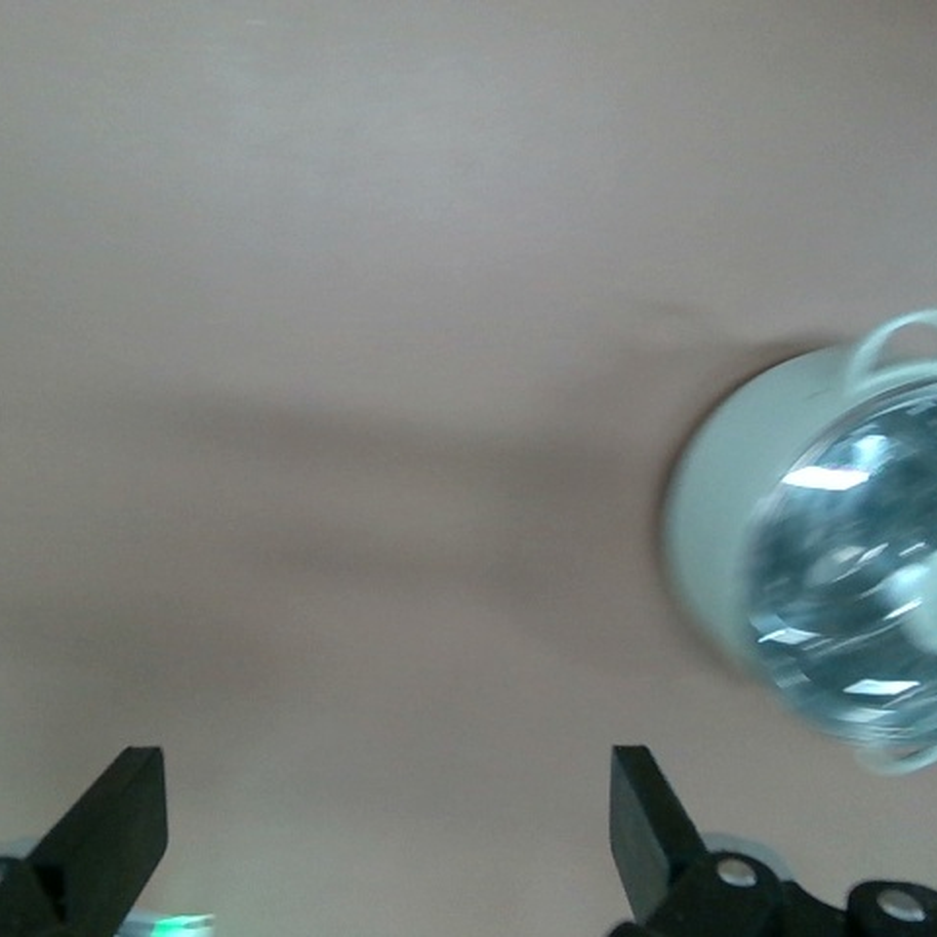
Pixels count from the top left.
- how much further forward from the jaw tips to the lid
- roughly 0.278 m
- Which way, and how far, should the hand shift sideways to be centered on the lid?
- right by 0.284 m
